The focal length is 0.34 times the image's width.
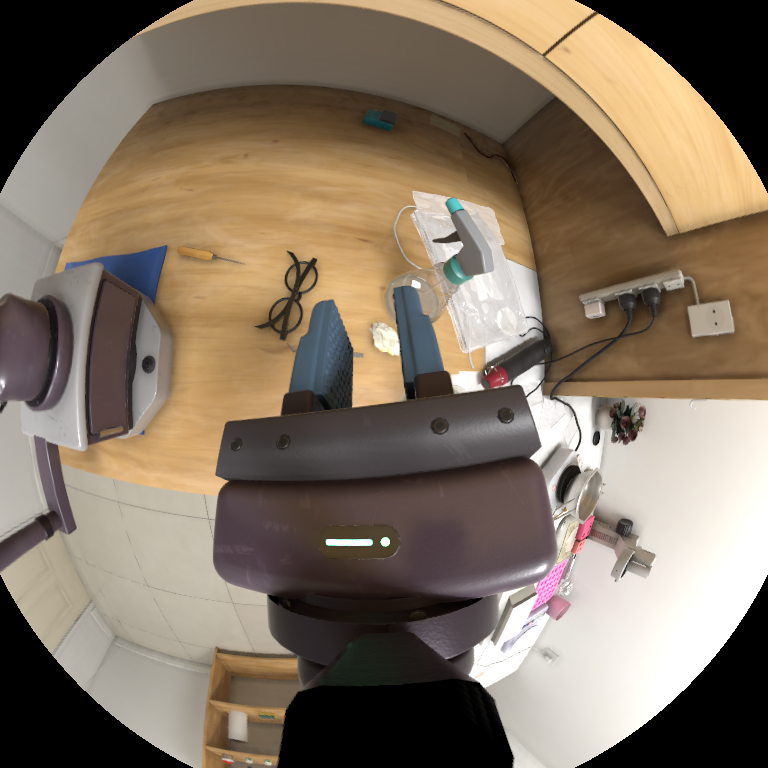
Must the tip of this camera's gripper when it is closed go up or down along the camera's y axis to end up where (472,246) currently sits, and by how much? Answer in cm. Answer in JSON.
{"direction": "up", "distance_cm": 11.3}

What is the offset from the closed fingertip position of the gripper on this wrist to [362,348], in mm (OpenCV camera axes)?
(-27, -24, 275)

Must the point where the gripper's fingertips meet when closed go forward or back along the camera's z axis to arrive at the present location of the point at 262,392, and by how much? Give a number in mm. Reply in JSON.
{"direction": "forward", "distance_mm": 228}

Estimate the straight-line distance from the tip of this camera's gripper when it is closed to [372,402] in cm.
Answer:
28.6

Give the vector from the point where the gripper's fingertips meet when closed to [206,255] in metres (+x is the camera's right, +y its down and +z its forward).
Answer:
(-0.277, -0.174, 0.182)

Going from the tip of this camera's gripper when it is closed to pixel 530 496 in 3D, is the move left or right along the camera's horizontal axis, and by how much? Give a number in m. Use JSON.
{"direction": "right", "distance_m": 0.040}

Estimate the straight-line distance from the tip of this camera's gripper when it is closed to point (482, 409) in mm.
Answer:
81

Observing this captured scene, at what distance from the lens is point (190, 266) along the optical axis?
0.312 metres

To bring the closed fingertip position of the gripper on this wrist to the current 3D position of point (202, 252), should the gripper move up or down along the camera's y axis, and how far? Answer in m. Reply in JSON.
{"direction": "up", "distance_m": 0.181}

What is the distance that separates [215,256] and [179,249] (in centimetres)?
7.6

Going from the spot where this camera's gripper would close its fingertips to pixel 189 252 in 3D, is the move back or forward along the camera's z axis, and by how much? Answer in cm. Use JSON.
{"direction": "forward", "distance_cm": 17.2}

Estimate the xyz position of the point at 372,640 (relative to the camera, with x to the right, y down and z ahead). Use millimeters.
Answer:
(-2, 38, 25)

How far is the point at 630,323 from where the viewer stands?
31.5cm

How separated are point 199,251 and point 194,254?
11 millimetres

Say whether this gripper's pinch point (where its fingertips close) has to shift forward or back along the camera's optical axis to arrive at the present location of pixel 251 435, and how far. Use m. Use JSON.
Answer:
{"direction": "back", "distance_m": 0.056}

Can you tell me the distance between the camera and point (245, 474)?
2.53 inches

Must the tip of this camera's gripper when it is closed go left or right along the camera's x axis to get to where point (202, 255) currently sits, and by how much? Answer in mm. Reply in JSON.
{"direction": "left", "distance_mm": 285}

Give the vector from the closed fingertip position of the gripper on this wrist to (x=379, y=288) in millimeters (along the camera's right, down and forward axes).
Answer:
(-1, -128, 285)

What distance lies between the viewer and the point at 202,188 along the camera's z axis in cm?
30.5
